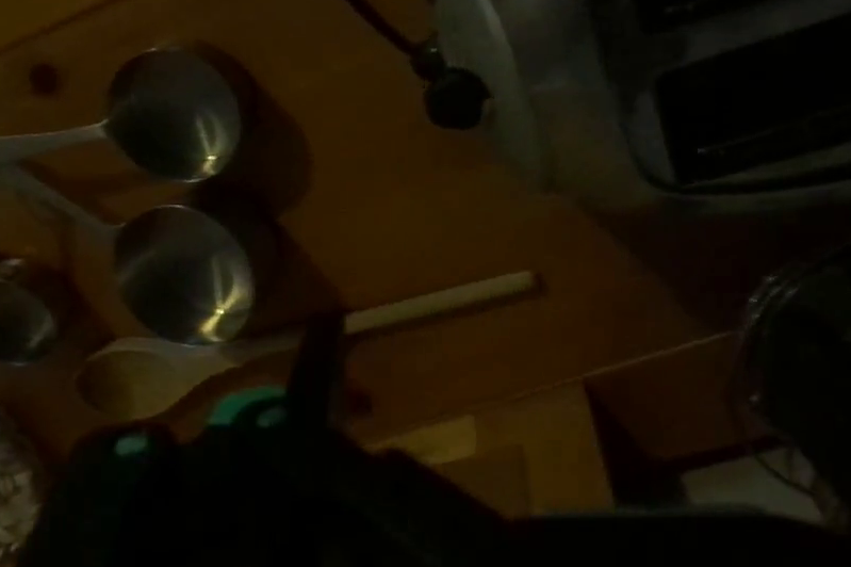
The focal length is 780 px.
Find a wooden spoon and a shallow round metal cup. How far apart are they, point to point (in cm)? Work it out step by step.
Wooden spoon: pixel (140, 373), depth ~ 50.1 cm
Shallow round metal cup: pixel (174, 125), depth ~ 41.0 cm
Difference across the image ~ 15.4 cm
Depth difference = 50.1 - 41.0 = 9.1 cm
Distance = sqrt(difference across the image**2 + depth difference**2) = sqrt(15.4**2 + 9.1**2) = 17.9 cm
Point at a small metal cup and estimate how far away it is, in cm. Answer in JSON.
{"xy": [12, 306], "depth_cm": 47.3}
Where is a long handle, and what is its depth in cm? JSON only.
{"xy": [7, 149], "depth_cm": 44.4}
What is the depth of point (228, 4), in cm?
41.3
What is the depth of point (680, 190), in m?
0.254
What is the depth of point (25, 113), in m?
0.442
